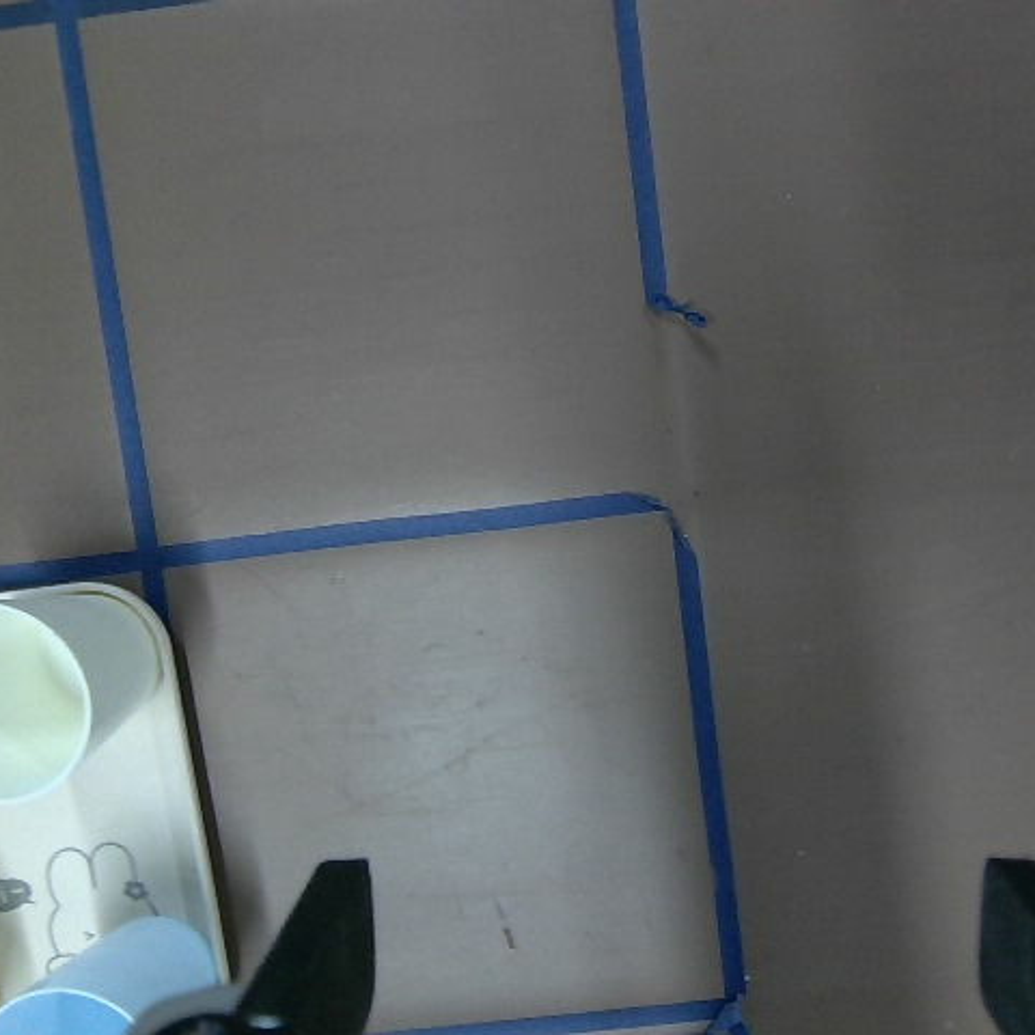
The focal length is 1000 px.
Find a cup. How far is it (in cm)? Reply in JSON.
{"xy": [26, 680], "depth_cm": 45.6}
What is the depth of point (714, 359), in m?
0.440
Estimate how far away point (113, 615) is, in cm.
42.4
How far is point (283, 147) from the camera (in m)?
0.434
